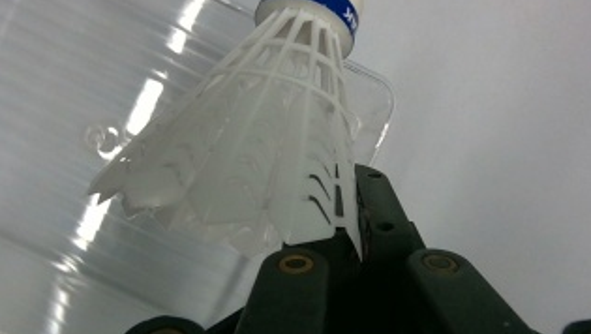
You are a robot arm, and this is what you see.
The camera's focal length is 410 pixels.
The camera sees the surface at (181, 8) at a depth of 235 mm.
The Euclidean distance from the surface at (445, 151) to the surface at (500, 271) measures 81 mm.
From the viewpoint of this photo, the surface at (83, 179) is 230 mm away.
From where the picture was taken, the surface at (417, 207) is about 240 mm away.
